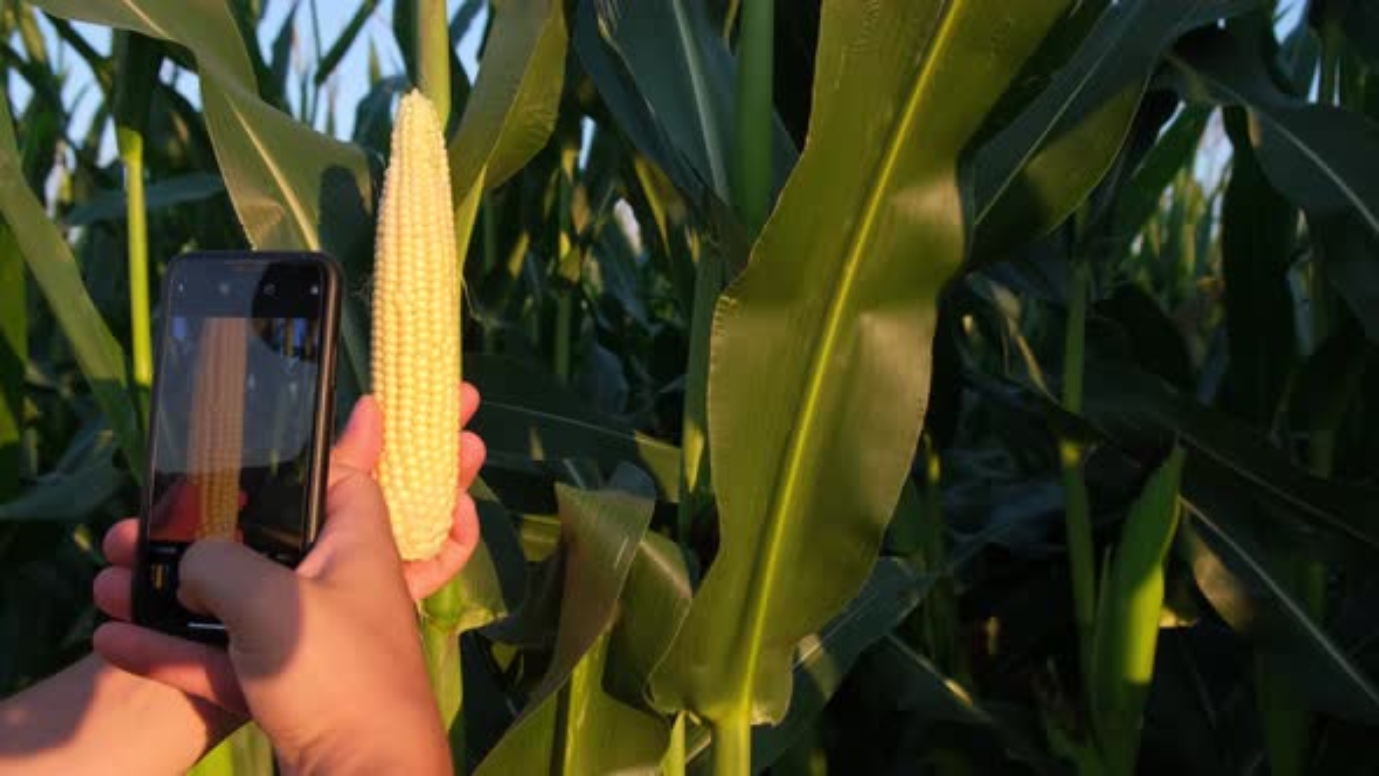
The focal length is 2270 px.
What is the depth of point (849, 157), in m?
0.95
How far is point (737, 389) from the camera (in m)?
0.98
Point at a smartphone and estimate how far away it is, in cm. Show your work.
Location: (234, 419)
Edge pixels: (188, 634), (272, 255)
Size in the image = √((272 − 188)² + (634 − 255)²) = 388 px
Actual size ≈ 15.0 cm
Depth = focal length × actual size ÷ size in the image = 2270 × 15.0 ÷ 388 = 87.8 cm
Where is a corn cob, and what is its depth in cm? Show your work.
Location: (419, 335)
Edge pixels: (414, 92), (419, 555)
Size in the image = √((419 − 414)² + (555 − 92)²) = 463 px
Actual size ≈ 18.4 cm
Depth = focal length × actual size ÷ size in the image = 2270 × 18.4 ÷ 463 = 90.2 cm
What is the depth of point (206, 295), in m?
0.89
